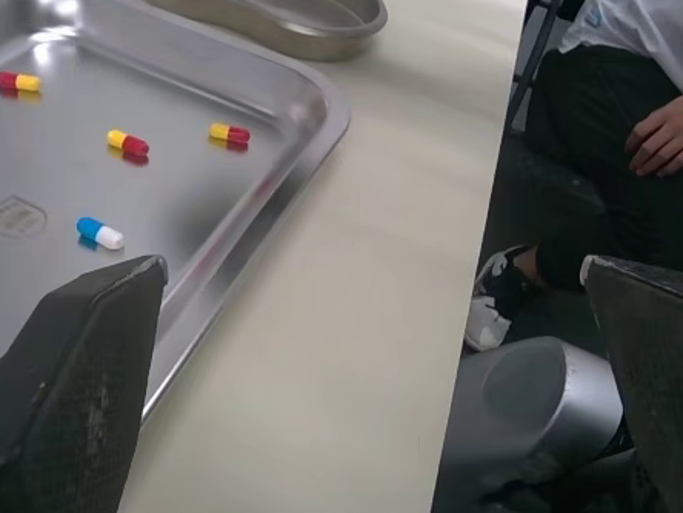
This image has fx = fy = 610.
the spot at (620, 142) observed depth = 94.0 cm
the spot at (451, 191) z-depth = 31.8 cm
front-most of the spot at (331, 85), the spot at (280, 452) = The spot at (280, 452)
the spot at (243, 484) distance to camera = 19.0 cm
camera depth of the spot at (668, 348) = 8.2 cm
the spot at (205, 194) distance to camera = 27.3 cm
